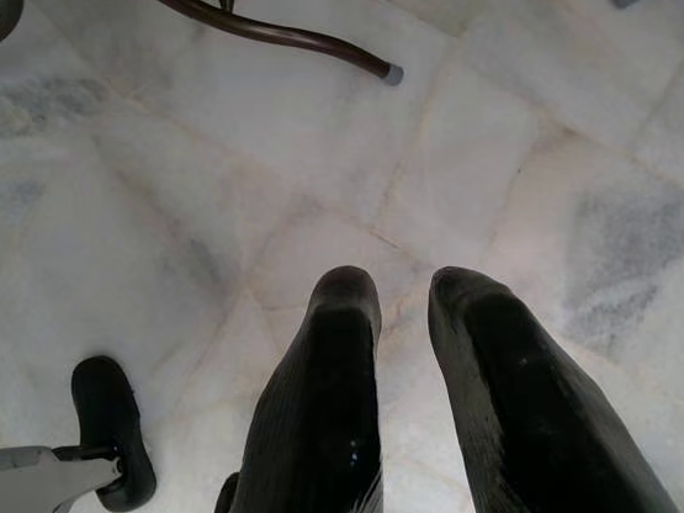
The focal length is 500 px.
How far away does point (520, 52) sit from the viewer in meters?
0.691

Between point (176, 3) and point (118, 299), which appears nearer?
point (176, 3)

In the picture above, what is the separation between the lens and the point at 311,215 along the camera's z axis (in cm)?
67.4

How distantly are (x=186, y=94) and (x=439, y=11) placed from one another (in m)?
0.377

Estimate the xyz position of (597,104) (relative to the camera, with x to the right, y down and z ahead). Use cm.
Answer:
(35.5, -21.1, 68.0)

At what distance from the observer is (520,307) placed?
78 millimetres

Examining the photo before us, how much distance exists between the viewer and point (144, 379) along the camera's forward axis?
0.660 metres

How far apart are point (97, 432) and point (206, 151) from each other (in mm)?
384

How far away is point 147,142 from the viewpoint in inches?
27.37

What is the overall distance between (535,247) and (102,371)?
590 millimetres

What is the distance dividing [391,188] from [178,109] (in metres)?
0.319

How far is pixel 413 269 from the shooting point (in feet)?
2.177

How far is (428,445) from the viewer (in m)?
0.639

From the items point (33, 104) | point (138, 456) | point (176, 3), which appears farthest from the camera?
point (33, 104)

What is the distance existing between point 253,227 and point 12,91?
404 mm

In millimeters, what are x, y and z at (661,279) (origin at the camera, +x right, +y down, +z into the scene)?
(426, 31, 652)

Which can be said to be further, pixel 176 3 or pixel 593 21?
pixel 593 21

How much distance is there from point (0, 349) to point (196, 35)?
0.508 meters

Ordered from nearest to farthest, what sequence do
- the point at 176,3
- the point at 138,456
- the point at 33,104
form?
the point at 176,3
the point at 138,456
the point at 33,104

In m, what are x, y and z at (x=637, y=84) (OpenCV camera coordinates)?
(0.414, -0.240, 0.681)

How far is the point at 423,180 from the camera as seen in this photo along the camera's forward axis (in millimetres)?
675

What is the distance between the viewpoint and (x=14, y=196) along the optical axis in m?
0.695
